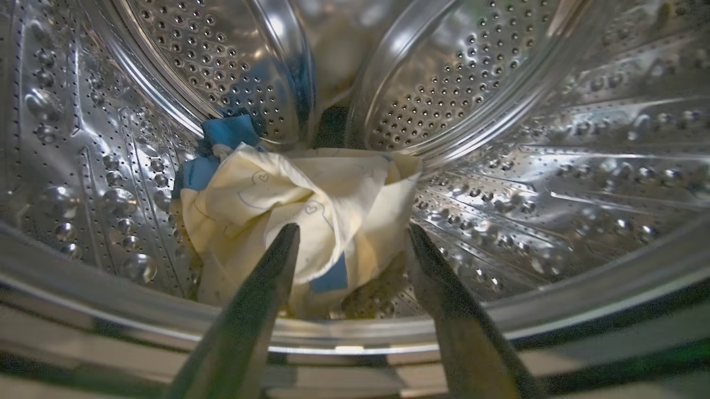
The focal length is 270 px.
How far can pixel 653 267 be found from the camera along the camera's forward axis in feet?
0.33

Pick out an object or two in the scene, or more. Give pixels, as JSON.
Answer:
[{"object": "clothes", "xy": [310, 200]}]
